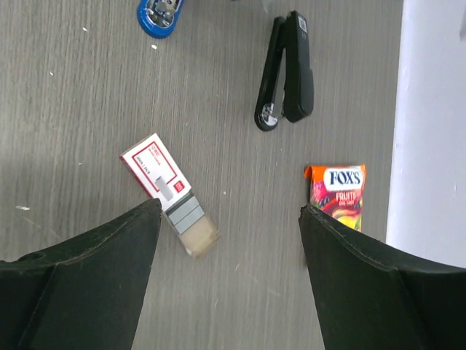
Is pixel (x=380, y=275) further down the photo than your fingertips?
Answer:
Yes.
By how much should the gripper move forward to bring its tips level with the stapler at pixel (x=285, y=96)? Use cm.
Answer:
Approx. 20.0 cm.
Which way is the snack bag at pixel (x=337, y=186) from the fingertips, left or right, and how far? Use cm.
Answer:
Best guess: 15.8 cm right.
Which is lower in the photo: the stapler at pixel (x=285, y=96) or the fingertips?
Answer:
In the photo, the fingertips appear lower than the stapler at pixel (x=285, y=96).
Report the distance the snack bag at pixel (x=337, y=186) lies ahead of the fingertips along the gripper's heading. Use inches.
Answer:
Looks like 7.1 in.
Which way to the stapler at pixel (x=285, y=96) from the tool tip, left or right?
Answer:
right
